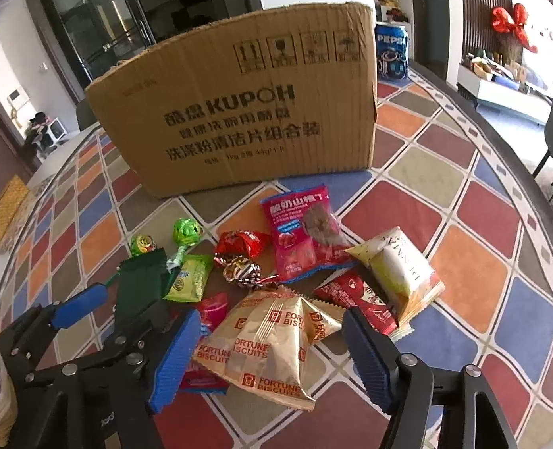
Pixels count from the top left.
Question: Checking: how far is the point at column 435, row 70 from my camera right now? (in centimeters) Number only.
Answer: 203.6

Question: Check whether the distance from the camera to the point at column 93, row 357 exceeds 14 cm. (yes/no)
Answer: no

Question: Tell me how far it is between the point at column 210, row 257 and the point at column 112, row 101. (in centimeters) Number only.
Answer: 15.5

